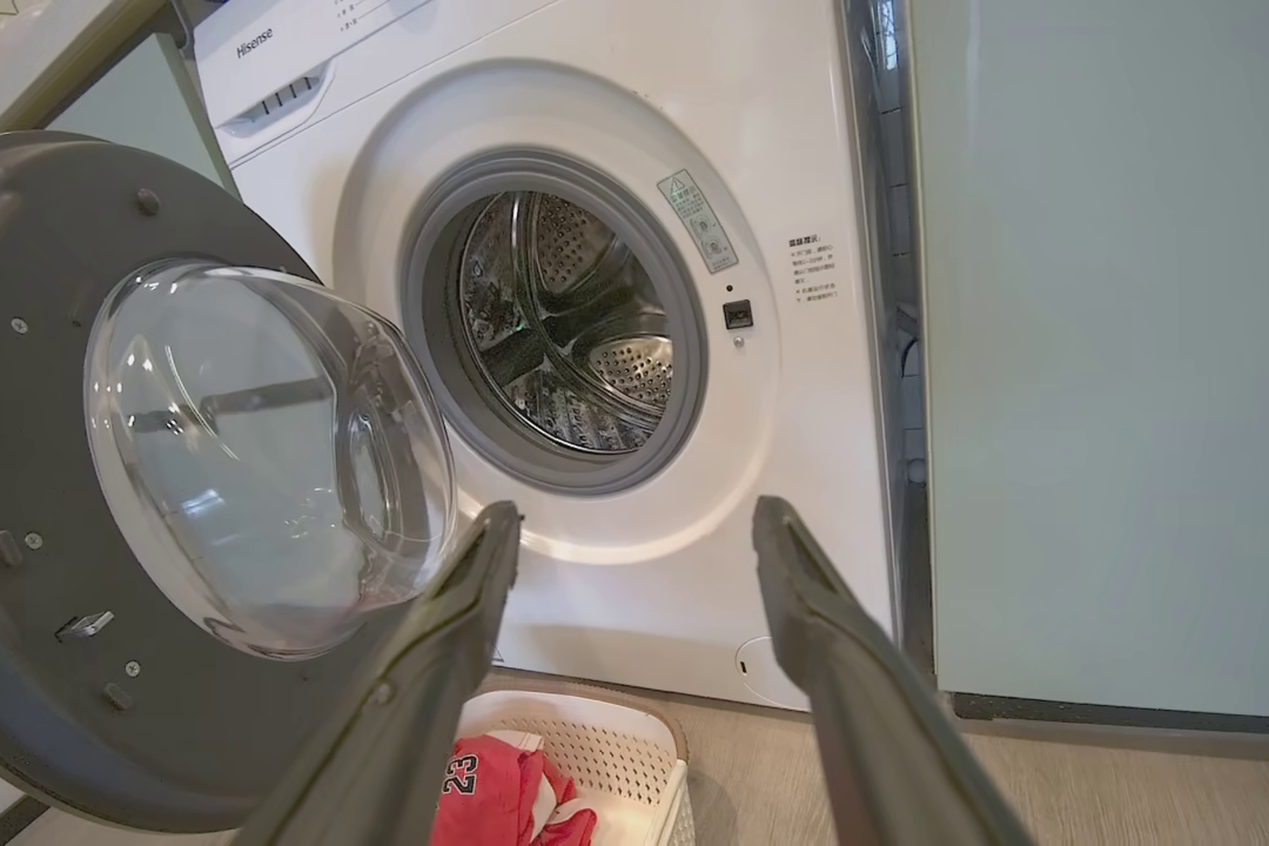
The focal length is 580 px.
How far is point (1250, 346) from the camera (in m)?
0.351
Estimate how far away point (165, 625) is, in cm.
31.2
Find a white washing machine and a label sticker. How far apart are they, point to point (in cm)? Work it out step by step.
White washing machine: pixel (562, 174), depth ≈ 46.9 cm
Label sticker: pixel (682, 195), depth ≈ 44.4 cm
Difference across the image ≈ 9.9 cm
Depth difference = 46.9 − 44.4 = 2.5 cm
Total distance = √(difference across the image² + depth difference²) = √(9.9² + 2.5²) = 10.2 cm
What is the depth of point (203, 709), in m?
0.314
